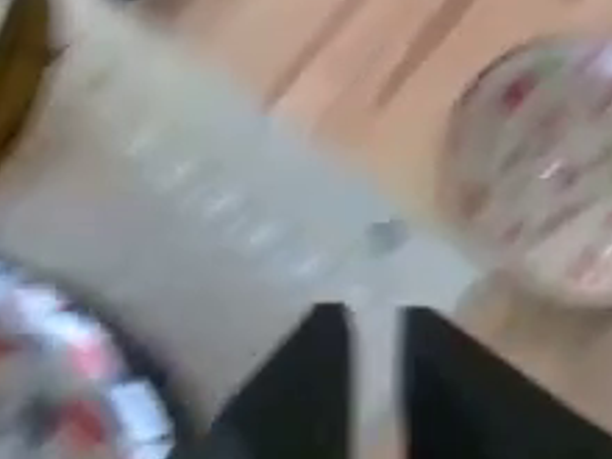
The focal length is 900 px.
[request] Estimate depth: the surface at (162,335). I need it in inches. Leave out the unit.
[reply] 10.3
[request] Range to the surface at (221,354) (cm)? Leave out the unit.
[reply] 25.8
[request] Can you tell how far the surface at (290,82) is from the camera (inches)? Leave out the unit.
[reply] 17.8
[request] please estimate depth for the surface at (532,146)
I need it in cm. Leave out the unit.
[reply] 42.7
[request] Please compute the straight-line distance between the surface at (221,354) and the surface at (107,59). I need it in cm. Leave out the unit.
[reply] 10.2
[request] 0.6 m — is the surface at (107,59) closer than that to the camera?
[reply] yes
